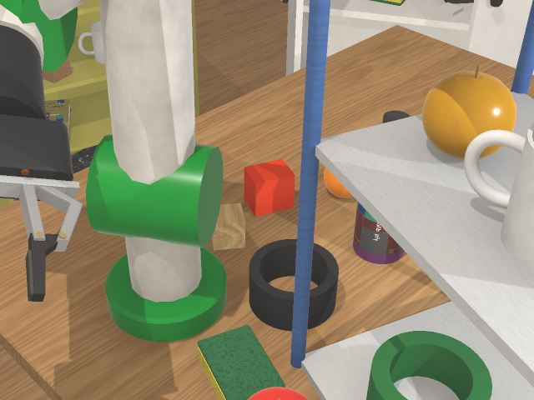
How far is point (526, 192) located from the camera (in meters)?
0.45

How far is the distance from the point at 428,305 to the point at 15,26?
52.6cm

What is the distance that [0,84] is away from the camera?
50.3 centimetres

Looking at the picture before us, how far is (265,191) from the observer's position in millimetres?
929

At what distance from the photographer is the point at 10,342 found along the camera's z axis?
2.530ft

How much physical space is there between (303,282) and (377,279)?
0.21m

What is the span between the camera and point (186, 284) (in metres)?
0.77

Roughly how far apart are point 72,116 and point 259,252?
1.31 metres

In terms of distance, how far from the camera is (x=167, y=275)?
75.0 centimetres

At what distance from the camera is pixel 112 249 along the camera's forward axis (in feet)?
2.92

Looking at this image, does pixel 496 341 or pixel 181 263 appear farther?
pixel 181 263

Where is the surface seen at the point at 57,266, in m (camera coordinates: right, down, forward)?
(-0.250, 0.079, 0.866)

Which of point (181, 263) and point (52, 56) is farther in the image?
point (181, 263)

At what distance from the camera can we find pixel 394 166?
1.847 feet

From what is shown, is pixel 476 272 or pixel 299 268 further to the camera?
pixel 299 268

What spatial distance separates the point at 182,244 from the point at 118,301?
0.354ft

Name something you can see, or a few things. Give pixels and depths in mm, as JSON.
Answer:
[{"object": "mug", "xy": [520, 197], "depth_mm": 460}]

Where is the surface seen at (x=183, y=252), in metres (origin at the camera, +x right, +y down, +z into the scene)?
(-0.086, 0.054, 0.742)
